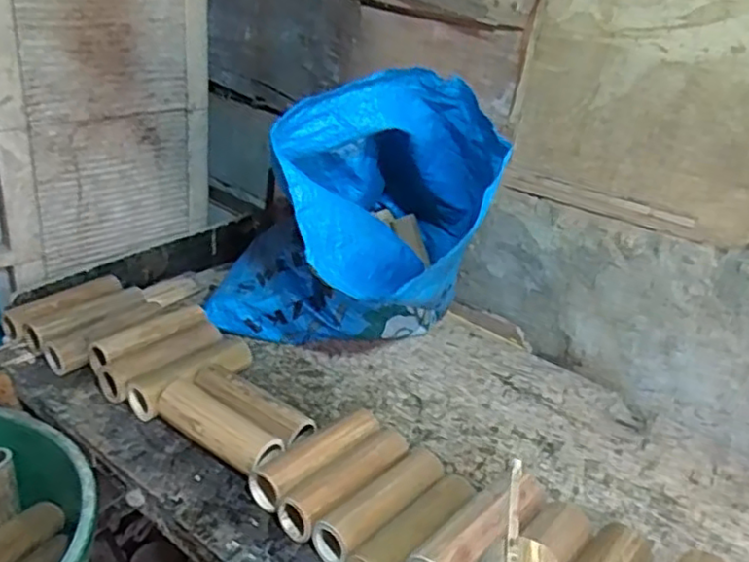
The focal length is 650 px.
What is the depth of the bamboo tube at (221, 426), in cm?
83.1
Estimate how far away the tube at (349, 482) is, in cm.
77.3
